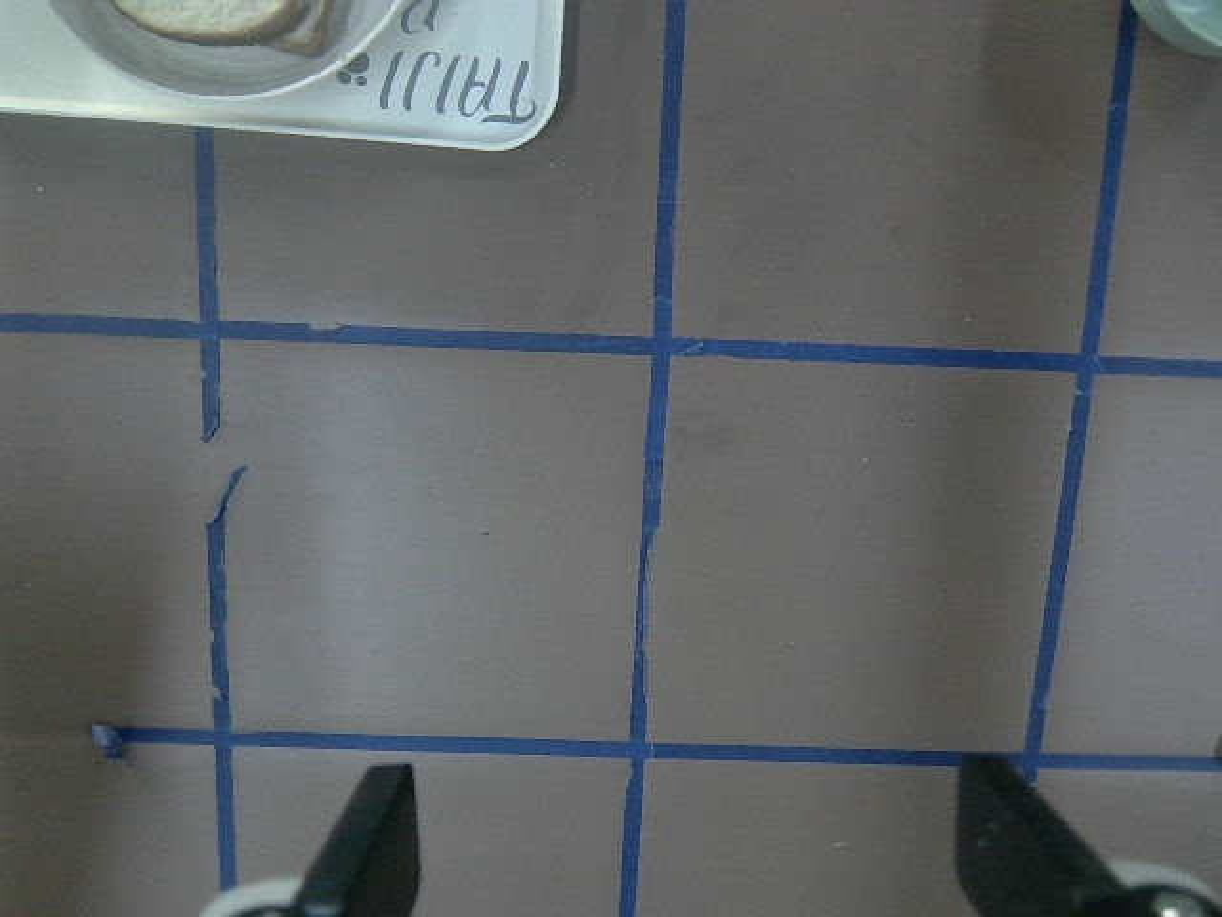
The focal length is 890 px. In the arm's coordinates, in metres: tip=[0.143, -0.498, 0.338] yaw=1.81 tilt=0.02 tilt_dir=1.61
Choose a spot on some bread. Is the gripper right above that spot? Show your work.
Bread: pixel (302, 39)
Where the gripper would land: (625, 492)
Offset right in the picture ≈ -0.157 m
Offset up in the picture ≈ 0.237 m
Picture right, in the arm's axes = (cos(yaw), sin(yaw)) = (cos(1.81), sin(1.81)) = (-0.237, 0.972)
Picture up, in the arm's axes = (-sin(yaw), cos(yaw)) = (-0.972, -0.237)
Move = offset right * picture right + offset up * picture up = -0.157 * (-0.237, 0.972) + 0.237 * (-0.972, -0.237) = (-0.193, -0.209) m
New position = tip + move = (0.143, -0.498) + (-0.193, -0.209) = (-0.050, -0.707) m
Length of the move = sqrt((-0.193)^2 + (-0.209)^2) = 0.284 m
Lined up (within 0.02 m)? 0.284 >= 0.02, so no
